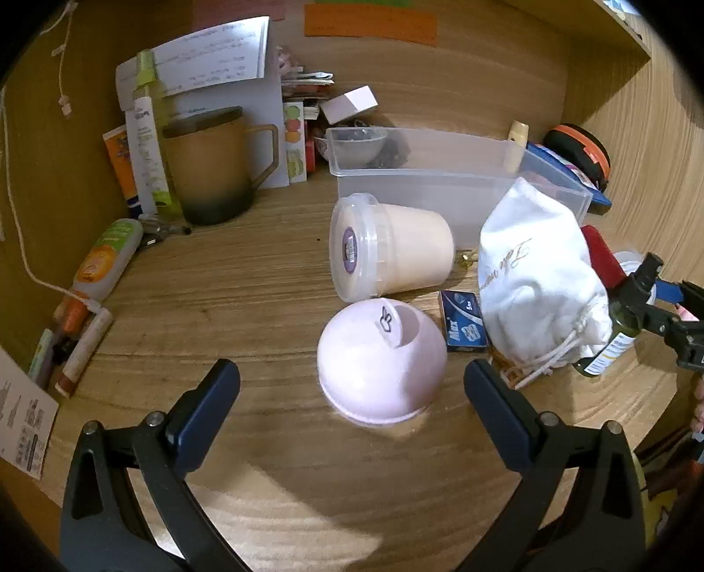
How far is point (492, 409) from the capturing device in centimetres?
7.6

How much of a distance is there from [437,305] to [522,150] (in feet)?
0.889

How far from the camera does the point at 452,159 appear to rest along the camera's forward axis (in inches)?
12.34

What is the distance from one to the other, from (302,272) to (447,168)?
0.825 feet

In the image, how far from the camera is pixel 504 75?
1.050ft

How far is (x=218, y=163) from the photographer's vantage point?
0.216 meters

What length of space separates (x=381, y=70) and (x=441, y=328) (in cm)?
39.5

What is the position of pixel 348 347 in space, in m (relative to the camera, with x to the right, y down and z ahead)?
(-0.001, 0.026, 0.110)

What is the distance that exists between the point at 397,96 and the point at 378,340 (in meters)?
0.415

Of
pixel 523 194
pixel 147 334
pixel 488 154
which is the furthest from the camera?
pixel 488 154

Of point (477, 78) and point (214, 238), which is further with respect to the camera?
point (477, 78)

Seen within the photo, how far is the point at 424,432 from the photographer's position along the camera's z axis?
0.117 meters

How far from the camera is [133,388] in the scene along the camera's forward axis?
122 millimetres

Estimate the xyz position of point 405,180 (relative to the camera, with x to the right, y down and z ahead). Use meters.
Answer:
(0.038, -0.073, 0.179)

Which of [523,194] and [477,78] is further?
[477,78]

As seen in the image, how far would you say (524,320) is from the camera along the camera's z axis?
0.391 ft

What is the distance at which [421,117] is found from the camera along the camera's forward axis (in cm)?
38.3

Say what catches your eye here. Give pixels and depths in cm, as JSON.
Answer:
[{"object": "pink dome", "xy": [380, 363], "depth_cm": 10.4}]
